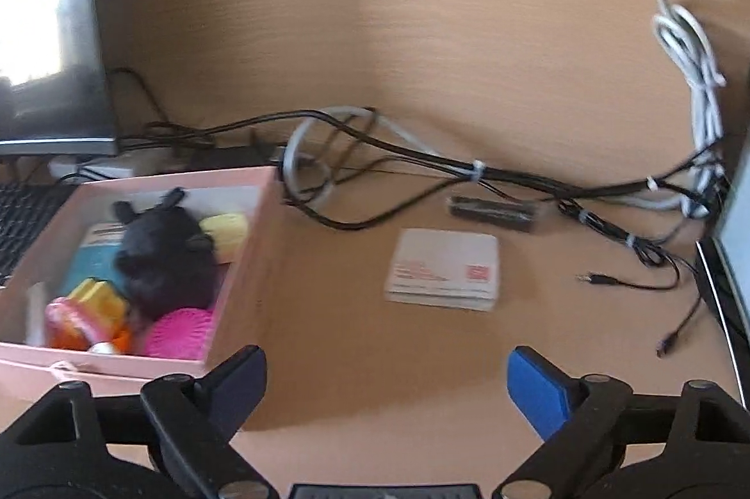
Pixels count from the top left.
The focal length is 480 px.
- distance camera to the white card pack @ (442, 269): 13.8 inches
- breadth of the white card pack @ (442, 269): 3.2 inches
